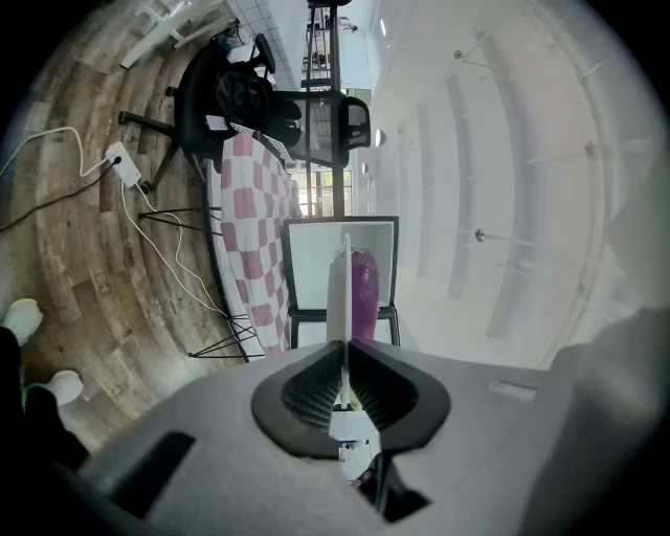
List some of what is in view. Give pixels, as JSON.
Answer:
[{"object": "plate", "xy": [336, 288]}, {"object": "eggplant", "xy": [362, 294]}]

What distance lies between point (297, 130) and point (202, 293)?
133.3 cm

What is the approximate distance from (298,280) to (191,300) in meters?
0.91

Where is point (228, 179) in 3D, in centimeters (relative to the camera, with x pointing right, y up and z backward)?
(-31.9, 25.2, -37.7)

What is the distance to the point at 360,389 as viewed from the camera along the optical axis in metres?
0.09

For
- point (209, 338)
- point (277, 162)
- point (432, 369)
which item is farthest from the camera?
point (209, 338)

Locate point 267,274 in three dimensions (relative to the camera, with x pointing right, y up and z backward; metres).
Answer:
(-0.246, -0.034, -0.529)

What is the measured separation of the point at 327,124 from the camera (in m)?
0.78

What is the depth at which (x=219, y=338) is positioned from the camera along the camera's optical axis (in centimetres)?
112.5

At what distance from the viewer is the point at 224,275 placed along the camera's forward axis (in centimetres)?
117.6

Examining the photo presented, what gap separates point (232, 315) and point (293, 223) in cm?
117.1

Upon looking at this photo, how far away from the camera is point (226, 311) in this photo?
123.6 cm

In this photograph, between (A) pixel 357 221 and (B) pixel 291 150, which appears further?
(B) pixel 291 150

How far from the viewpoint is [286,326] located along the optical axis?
663 millimetres

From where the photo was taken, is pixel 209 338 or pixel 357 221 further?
pixel 209 338

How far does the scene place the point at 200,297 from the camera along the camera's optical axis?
975 mm

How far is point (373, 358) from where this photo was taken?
8.0cm

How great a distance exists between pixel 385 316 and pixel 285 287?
47.8 cm
